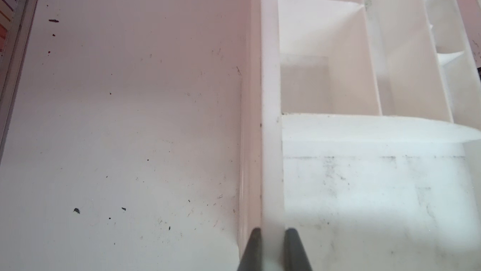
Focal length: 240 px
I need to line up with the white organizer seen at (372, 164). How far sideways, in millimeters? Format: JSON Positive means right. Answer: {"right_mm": 69}
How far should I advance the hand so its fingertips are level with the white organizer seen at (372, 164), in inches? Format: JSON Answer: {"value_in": 2.7}
